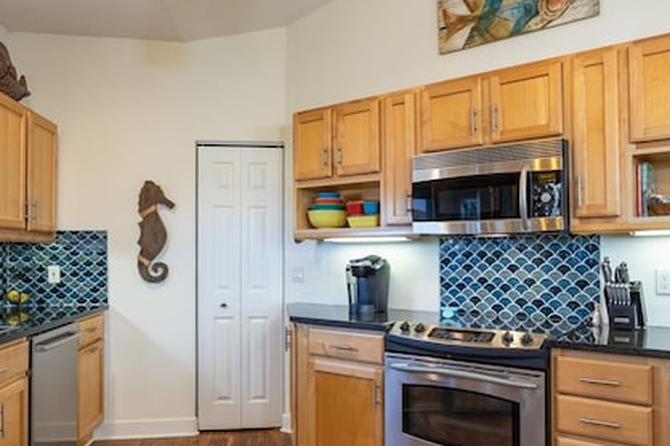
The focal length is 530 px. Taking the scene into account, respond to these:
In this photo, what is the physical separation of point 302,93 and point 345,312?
1665 mm

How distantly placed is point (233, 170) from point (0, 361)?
80.7 inches

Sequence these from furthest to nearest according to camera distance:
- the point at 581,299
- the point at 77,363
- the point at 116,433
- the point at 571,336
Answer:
1. the point at 116,433
2. the point at 77,363
3. the point at 581,299
4. the point at 571,336

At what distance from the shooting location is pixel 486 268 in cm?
294

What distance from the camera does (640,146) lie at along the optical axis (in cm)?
224

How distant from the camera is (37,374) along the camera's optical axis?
8.66ft

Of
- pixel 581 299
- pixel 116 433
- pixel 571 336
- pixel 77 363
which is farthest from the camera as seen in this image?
pixel 116 433

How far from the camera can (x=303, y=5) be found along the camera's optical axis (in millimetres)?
3743

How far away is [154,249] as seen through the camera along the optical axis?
3.83 m

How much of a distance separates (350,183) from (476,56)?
103cm

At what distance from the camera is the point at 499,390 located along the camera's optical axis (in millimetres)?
2184

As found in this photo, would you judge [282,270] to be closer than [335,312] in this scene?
No

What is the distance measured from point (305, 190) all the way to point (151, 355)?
65.2 inches

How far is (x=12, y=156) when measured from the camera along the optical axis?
309 cm

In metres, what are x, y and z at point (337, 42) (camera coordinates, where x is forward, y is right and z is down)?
(3.71, 0.02, -1.22)

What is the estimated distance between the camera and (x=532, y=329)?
234 centimetres

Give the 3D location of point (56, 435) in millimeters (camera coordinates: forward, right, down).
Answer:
(2833, -1489, 1143)

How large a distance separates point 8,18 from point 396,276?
120 inches

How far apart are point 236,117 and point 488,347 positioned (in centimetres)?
261

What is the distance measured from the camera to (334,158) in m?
3.24

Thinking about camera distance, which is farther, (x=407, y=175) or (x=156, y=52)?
(x=156, y=52)

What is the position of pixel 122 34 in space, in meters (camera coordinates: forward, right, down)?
(3.94, -1.50, -1.33)

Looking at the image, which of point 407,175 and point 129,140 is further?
point 129,140
